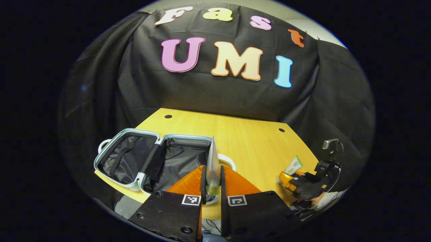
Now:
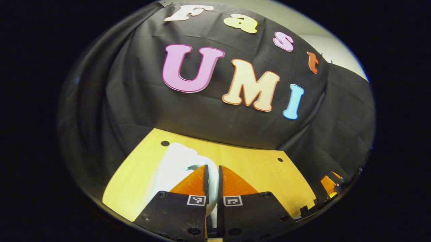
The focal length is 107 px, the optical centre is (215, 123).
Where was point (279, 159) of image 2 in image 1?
[280, 129]
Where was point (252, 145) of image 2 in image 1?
[251, 116]
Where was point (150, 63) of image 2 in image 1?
[151, 56]
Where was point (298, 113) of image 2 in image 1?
[292, 82]
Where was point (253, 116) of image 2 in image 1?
[243, 86]
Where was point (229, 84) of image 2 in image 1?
[215, 60]
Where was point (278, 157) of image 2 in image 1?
[279, 128]
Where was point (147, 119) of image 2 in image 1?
[154, 101]
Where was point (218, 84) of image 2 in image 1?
[206, 62]
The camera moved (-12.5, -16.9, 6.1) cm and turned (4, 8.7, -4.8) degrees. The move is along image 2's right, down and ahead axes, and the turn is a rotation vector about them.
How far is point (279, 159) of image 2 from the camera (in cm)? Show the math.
In image 1: (280, 129)
Lens distortion: too large to triangulate
Depth by eye ≈ 67.8 cm
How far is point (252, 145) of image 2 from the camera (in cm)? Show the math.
In image 1: (251, 116)
Lens distortion: too large to triangulate
Depth by eye ≈ 74.5 cm
